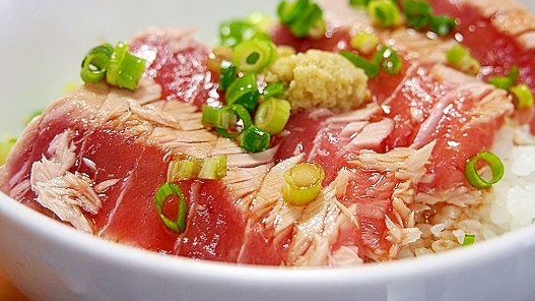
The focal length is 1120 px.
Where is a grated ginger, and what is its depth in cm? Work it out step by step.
Position in the image: (320, 80)
Endpoints: (267, 69), (369, 91)
Size in the image = √((369 − 267)² + (91 − 69)²) = 104 px
True size ≈ 2.4 cm
Depth = focal length × true size ÷ size in the image = 1120 × 2.4 ÷ 104 = 25.8 cm
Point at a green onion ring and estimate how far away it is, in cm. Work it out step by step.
Position in the image: (182, 206)
Endpoints: (163, 183), (180, 232)
Size in the image = √((180 − 163)² + (232 − 183)²) = 52 px
True size ≈ 1.0 cm
Depth = focal length × true size ÷ size in the image = 1120 × 1.0 ÷ 52 = 21.5 cm
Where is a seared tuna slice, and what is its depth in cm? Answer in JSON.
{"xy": [504, 41], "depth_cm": 29.2}
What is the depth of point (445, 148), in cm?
24.9
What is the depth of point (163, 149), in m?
0.24
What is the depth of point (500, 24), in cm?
29.4
